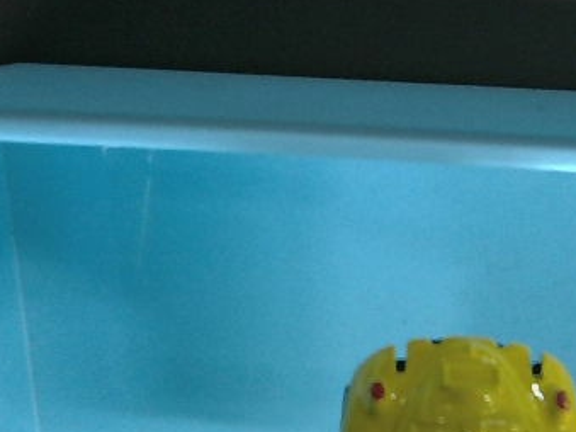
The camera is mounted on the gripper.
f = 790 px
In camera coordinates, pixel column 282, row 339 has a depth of 267 mm.
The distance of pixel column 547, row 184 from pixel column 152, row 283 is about 132 mm.
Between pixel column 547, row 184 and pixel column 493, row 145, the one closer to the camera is pixel column 493, row 145.
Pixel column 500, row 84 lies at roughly 234 mm from the camera.
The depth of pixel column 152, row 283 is 265 mm.
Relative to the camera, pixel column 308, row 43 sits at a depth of 238 mm.
